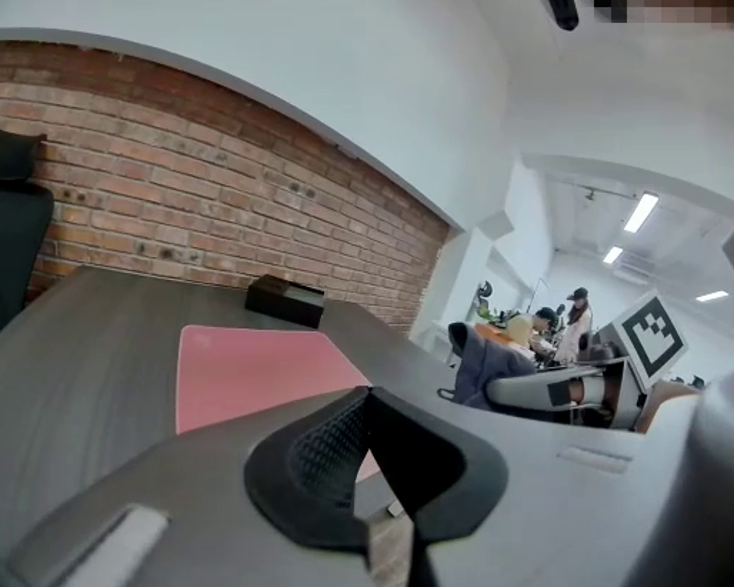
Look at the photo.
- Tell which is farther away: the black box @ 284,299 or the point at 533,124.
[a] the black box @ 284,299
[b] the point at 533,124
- [b]
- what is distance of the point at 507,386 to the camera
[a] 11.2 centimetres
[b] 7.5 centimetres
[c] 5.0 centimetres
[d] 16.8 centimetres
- [d]
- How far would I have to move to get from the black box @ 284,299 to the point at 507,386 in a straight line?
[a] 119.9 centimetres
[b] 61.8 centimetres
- [b]
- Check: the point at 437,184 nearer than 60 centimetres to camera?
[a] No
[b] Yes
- [a]
